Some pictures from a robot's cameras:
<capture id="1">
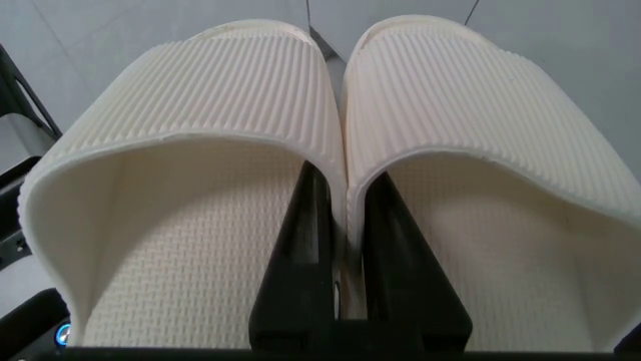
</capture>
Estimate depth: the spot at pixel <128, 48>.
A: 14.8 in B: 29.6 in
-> B
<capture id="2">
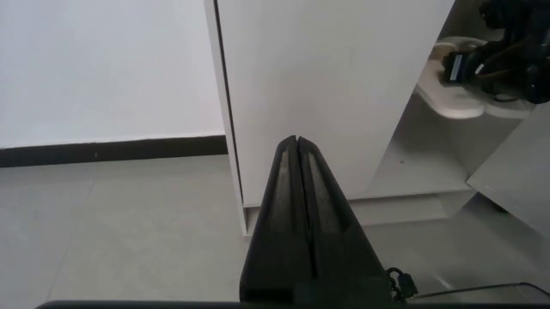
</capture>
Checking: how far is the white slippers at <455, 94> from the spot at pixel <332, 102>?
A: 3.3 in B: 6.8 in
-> B
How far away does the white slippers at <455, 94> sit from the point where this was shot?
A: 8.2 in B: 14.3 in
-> B
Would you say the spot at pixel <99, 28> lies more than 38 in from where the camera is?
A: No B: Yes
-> A
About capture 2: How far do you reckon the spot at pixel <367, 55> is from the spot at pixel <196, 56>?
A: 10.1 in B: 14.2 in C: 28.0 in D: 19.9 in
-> B
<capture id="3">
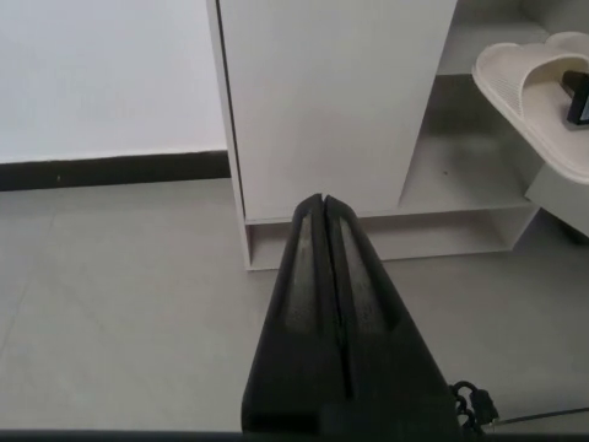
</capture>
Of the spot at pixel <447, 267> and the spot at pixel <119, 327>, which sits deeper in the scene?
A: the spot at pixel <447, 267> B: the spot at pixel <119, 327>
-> A
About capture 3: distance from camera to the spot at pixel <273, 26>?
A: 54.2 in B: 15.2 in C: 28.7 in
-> B
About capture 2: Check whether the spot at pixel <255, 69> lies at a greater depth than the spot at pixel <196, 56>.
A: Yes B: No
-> B
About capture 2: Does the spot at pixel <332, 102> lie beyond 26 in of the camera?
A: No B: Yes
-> A
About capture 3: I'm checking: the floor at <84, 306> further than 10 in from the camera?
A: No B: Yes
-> B
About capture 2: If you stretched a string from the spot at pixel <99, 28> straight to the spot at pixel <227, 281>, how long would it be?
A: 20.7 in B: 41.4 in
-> A
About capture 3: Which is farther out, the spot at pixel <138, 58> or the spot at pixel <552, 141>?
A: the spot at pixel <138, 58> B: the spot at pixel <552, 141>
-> A
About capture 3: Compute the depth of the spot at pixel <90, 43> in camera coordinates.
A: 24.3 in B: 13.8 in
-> A
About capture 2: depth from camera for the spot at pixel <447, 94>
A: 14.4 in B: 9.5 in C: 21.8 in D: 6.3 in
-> A
